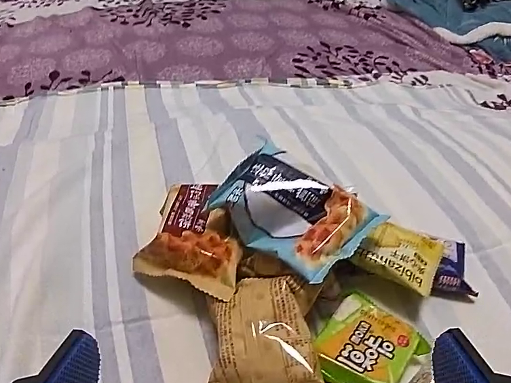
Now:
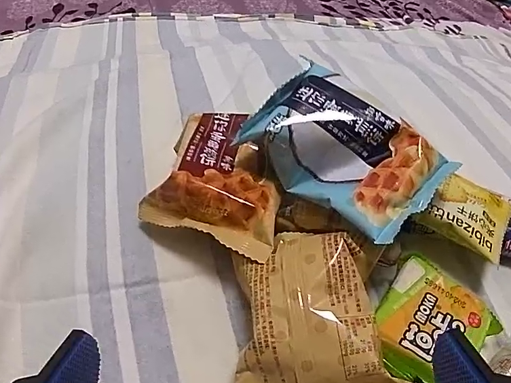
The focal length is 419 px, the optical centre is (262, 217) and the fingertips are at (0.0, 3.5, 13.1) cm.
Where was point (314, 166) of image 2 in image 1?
[266, 225]
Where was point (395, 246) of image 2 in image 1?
[334, 286]
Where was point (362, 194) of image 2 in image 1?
[301, 246]
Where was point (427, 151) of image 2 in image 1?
[356, 209]
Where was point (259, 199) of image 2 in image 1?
[224, 253]
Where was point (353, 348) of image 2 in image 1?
[292, 361]
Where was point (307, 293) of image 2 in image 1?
[258, 322]
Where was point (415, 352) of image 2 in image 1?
[349, 365]
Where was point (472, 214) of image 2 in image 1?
[404, 256]
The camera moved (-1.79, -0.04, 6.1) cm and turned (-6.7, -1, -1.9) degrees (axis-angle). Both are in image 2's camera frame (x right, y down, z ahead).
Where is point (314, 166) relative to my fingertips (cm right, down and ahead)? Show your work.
In image 1: (266, 225)
Lens distortion: small
Without the rotation = (266, 225) rotated by (6.7, 1, 1.9) degrees = (274, 176)
Disparity in x = 274 - 314 = -40 px
Pixels from centre = 274 - 262 = 12 px
Depth = (focal length * move right - pixels from centre * move ahead) / disparity = (419 * (-1.79) - 12 * 6.1) / (-40) = (-750.01 - 73.2) / (-40) = -823.21 / (-40) = 20.6 cm
Right of the camera = (x - centre x) * depth / focal length = (314 - 262) * 20.6 / 419 = 2.6 cm
Down from the camera = (y - centre y) * depth / focal length = (166 - 217) * 20.6 / 419 = -2.5 cm
From the fingertips = (right, down, depth) - fingertips = (2.6, -2.5, 20.6) - (0.0, 3.5, 13.1) = (2.6, -6.0, 7.5) cm
Is that point where the fingertips would close? no
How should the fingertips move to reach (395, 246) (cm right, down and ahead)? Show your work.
In image 1: (334, 286)
Lens distortion: small
Without the rotation = (334, 286) rotated by (6.7, 1, 1.9) degrees = (339, 239)
Disparity in x = 339 - 395 = -56 px
Pixels from centre = 339 - 262 = 77 px
Depth = (focal length * move right - pixels from centre * move ahead) / disparity = (419 * (-1.79) - 77 * 6.1) / (-56) = (-750.01 - 469.7) / (-56) = -1219.71 / (-56) = 21.8 cm
Right of the camera ≈ 7.2 cm
Down from the camera ≈ 1.6 cm
From the fingertips = (right, down, depth) - fingertips = (7.2, 1.6, 21.8) - (0.0, 3.5, 13.1) = (7.2, -1.9, 8.7) cm
Is that point where the fingertips would close? no
